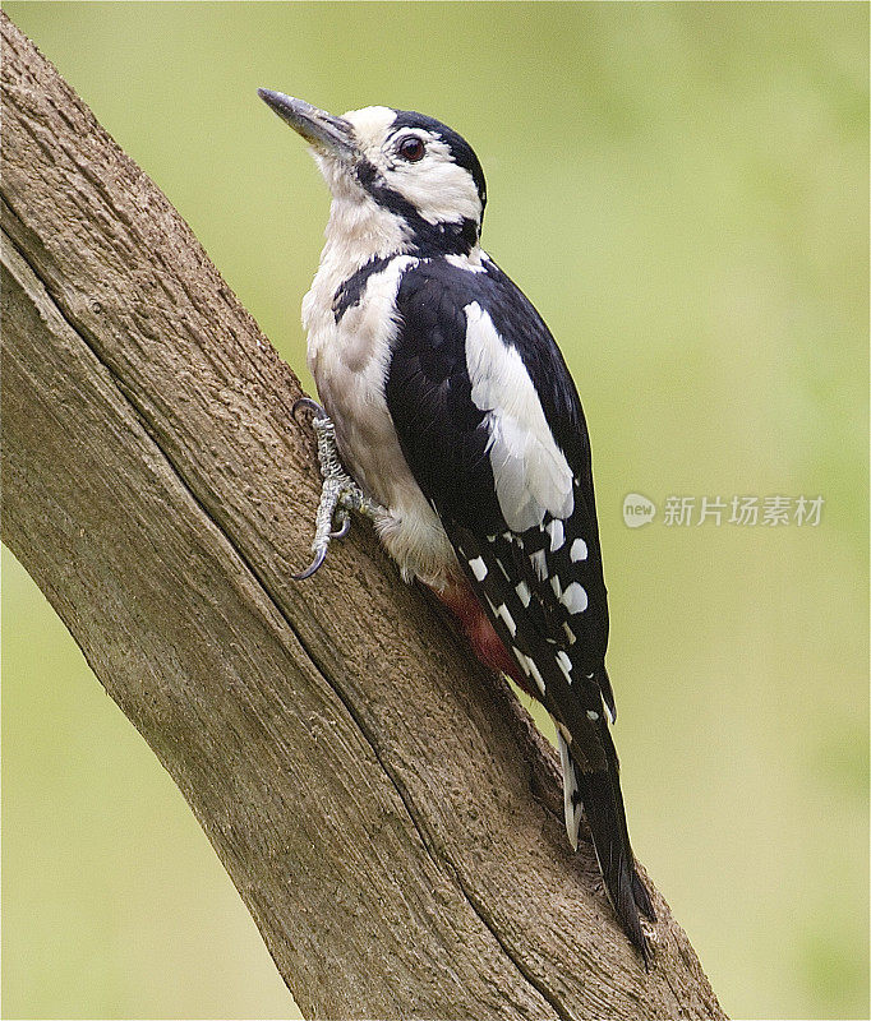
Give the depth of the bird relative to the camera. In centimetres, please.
Around 36.6 cm.

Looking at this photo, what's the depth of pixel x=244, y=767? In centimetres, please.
Around 37.1 cm.

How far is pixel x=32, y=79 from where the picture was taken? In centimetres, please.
Around 35.2 cm.

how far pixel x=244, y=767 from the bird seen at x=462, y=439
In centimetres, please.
Around 9.2 cm.

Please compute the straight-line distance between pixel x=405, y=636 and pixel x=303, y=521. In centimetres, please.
Around 3.8 cm.

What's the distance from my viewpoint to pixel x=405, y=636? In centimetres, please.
Around 37.8 cm.

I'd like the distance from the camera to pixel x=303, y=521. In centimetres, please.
Around 36.7 cm.

